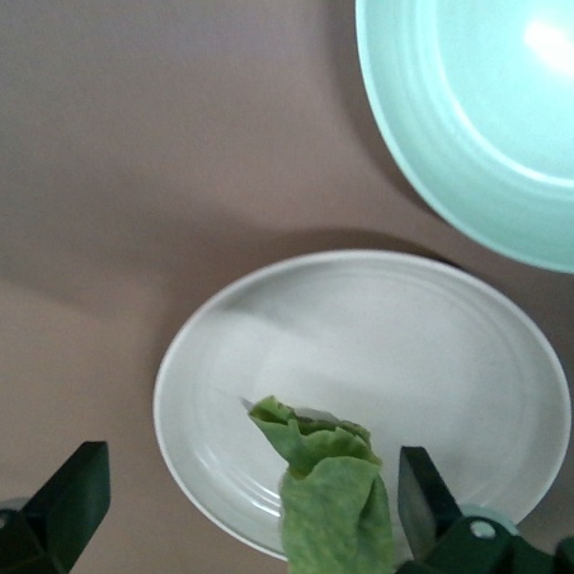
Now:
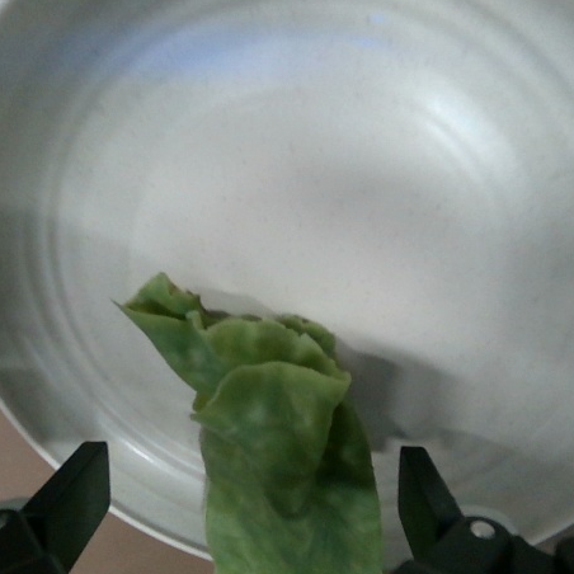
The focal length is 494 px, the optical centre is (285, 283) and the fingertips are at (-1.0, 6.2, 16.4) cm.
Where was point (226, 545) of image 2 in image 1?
[296, 551]
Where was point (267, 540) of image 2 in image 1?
[325, 548]
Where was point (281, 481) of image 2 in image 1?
[340, 517]
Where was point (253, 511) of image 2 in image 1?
[314, 531]
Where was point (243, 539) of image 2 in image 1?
[307, 547]
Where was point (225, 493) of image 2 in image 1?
[295, 520]
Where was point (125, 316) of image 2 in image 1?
[248, 419]
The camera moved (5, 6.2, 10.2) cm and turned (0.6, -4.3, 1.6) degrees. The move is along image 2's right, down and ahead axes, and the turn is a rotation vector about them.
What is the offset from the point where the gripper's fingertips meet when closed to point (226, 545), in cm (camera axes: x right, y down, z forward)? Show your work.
Match in image 1: (296, 551)
Lens distortion: small
With the camera's turn undone = (296, 551) rotated by (-0.6, 4.3, -1.6) degrees = (341, 558)
Parallax in x = 341 - 226 = 115 px
Pixels from centre = 341 - 285 = 56 px
Depth = (focal length * move right - pixels from centre * move ahead) / parallax = (494 * 5 - 56 * 10.2) / 115 = (2470 - 571.2) / 115 = 1898.8 / 115 = 16.5 cm
Right of the camera = (x - centre x) * depth / focal length = (226 - 285) * 16.5 / 494 = -2.0 cm
Down from the camera = (y - centre y) * depth / focal length = (545 - 283) * 16.5 / 494 = 8.8 cm
From the fingertips = (right, down, depth) - fingertips = (-2.0, 8.8, 16.5) - (-1.0, 6.2, 16.4) = (-1.0, 2.6, 0.1) cm
Between the fingers? no
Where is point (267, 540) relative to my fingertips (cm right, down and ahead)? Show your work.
Match in image 1: (325, 548)
Lens distortion: small
With the camera's turn undone = (325, 548) rotated by (-0.6, 4.3, -1.6) degrees = (371, 556)
Parallax in x = 371 - 267 = 104 px
Pixels from centre = 371 - 285 = 86 px
Depth = (focal length * move right - pixels from centre * move ahead) / parallax = (494 * 5 - 86 * 10.2) / 104 = (2470 - 877.2) / 104 = 1592.8 / 104 = 15.3 cm
Right of the camera = (x - centre x) * depth / focal length = (267 - 285) * 15.3 / 494 = -0.6 cm
Down from the camera = (y - centre y) * depth / focal length = (540 - 283) * 15.3 / 494 = 8.0 cm
From the fingertips = (right, down, depth) - fingertips = (-0.6, 8.0, 15.3) - (-1.0, 6.2, 16.4) = (0.4, 1.8, -1.1) cm
Between the fingers? maybe
